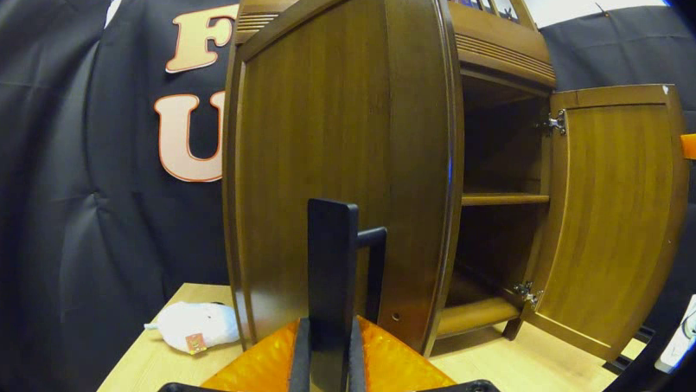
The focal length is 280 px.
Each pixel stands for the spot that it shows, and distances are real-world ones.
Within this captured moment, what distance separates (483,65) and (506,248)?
443 millimetres

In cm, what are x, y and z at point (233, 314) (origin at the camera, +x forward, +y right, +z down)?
(51.1, -24.2, 29.3)

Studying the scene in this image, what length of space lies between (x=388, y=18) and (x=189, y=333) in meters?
0.601

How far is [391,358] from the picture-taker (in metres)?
0.094

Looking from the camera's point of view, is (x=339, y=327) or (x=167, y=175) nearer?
(x=339, y=327)

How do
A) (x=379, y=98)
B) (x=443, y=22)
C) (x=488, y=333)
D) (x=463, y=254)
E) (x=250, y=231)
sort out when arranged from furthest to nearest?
(x=463, y=254), (x=488, y=333), (x=250, y=231), (x=379, y=98), (x=443, y=22)

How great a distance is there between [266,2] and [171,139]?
0.622 meters

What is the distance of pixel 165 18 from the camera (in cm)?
64.6

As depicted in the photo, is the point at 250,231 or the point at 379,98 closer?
the point at 379,98

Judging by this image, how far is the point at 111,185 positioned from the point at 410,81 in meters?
0.963

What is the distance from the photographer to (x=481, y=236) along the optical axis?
25.93 inches

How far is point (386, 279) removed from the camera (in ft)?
0.498

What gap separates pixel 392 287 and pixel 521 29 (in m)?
0.577

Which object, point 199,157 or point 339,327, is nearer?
point 339,327

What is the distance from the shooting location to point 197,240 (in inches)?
31.67

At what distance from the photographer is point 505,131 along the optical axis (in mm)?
544

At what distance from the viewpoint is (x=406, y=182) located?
14.1cm

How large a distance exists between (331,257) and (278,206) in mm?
151

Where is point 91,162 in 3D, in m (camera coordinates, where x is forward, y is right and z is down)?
(0.597, -0.820, -0.125)

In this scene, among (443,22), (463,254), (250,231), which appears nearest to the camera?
(443,22)

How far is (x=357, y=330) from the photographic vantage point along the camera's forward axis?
0.119 m

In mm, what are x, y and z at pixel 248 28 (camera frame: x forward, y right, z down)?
(289, -128, -254)

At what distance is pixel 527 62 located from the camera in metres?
0.371
